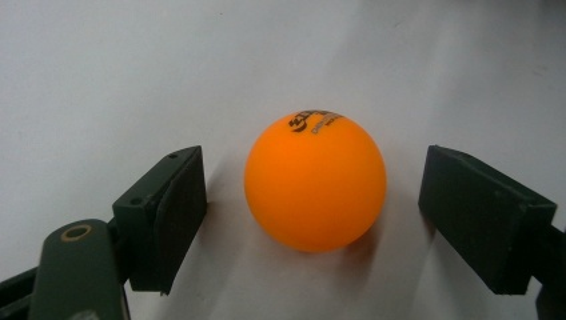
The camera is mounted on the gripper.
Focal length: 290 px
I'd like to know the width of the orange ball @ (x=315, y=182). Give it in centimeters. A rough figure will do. 4 centimeters, roughly.
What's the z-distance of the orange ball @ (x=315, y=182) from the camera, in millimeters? Roughly 66 millimeters from the viewpoint.
